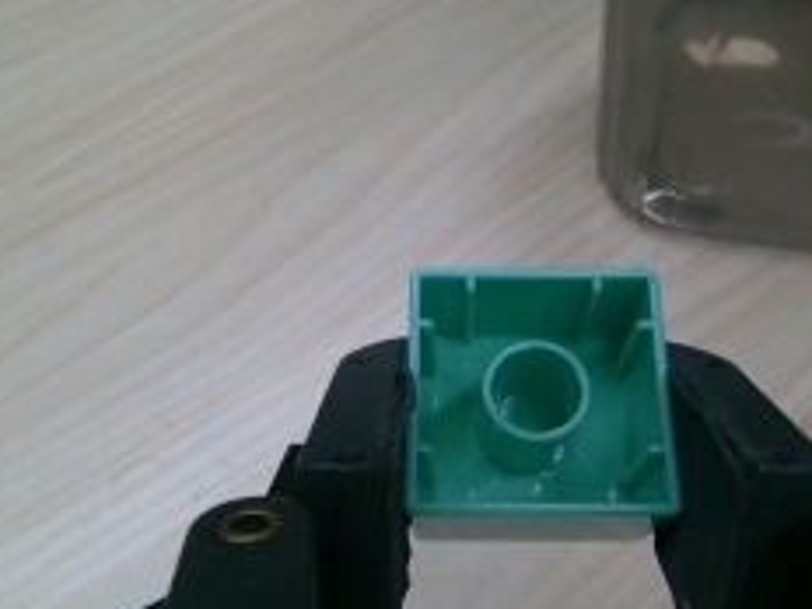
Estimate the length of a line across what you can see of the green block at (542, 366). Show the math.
Actual size ≈ 3.5 cm
Edge pixels: (542, 271), (542, 537)
Size in the image = 537 - 271 = 266 px
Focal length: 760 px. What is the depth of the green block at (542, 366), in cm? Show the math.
Distance = focal length × actual size / size in the image = 760 × 3.5 / 266 = 10.0 cm
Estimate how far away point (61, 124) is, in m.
0.260
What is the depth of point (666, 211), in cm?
22.6
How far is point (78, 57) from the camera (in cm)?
27.5
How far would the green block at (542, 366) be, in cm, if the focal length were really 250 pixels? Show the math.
Distance = focal length × actual size / size in the image = 250 × 3.5 / 266 = 3.3 cm
